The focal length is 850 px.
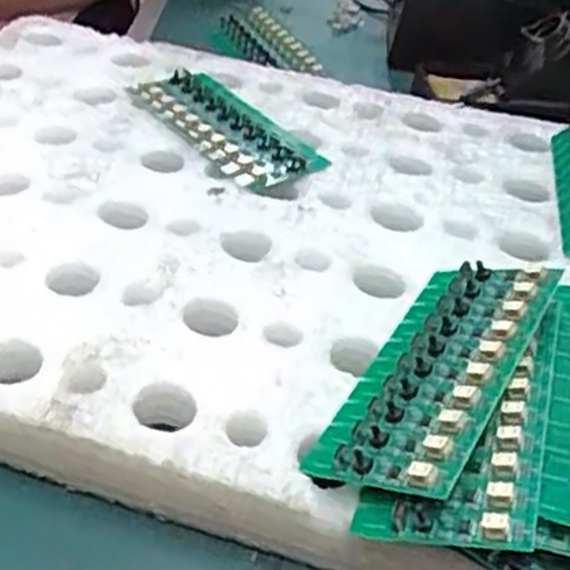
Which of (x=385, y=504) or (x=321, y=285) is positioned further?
(x=321, y=285)

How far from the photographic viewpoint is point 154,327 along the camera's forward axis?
383mm

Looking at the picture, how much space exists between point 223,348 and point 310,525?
92 millimetres

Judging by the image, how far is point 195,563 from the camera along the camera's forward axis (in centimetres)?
33.7

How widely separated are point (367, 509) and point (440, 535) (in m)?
0.028

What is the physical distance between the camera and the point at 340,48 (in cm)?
77.0

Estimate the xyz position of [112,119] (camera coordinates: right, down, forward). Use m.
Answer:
(-0.109, -0.105, 0.529)

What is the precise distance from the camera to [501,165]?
1.803 ft

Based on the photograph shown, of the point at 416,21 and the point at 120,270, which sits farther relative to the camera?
the point at 416,21

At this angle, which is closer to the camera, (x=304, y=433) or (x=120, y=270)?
(x=304, y=433)

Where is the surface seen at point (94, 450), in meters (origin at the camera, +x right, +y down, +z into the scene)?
(-0.075, 0.065, 0.331)

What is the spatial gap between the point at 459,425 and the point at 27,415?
167 mm

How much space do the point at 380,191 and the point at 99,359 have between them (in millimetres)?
219

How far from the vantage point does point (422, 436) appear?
32.6cm

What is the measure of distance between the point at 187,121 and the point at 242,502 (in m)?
0.280

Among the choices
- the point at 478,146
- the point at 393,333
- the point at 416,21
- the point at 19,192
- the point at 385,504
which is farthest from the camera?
the point at 416,21

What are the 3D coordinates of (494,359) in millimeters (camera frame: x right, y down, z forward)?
(83, 30, 349)

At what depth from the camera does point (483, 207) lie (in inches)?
19.90

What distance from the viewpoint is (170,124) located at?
52.8 cm

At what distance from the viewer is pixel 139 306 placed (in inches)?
15.51

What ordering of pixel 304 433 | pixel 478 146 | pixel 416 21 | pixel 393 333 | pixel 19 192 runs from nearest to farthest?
pixel 304 433, pixel 393 333, pixel 19 192, pixel 478 146, pixel 416 21

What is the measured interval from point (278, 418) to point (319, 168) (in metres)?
0.205

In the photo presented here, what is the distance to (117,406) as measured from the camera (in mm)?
347
